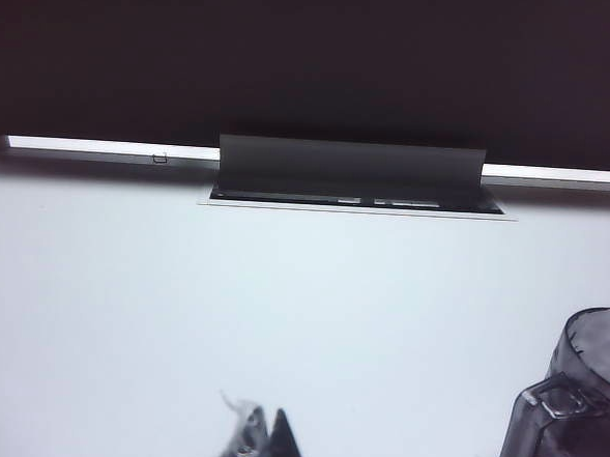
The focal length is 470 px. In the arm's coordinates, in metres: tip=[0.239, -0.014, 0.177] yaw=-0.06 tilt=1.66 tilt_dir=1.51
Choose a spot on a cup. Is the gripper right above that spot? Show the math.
Cup: pixel (579, 413)
Going straight down, the gripper lands: below the image
Gap right in the image ~ 0.130 m
Gap up in the image ~ 0.090 m
Image right, in the arm's axes = (cos(yaw), sin(yaw)) = (cos(-0.06), sin(-0.06)) = (0.998, -0.060)
Image up, in the arm's axes = (-sin(yaw), cos(yaw)) = (0.060, 0.998)
Move = gap right * image right + gap up * image up = 0.130 * (0.998, -0.060) + 0.090 * (0.060, 0.998) = (0.135, 0.082) m
New position = tip + move = (0.239, -0.014) + (0.135, 0.082) = (0.374, 0.068) m
Length of the move = sqrt(0.135**2 + 0.082**2) = 0.158 m
Lined up (within 0.02 m)? 0.158 >= 0.02, so no
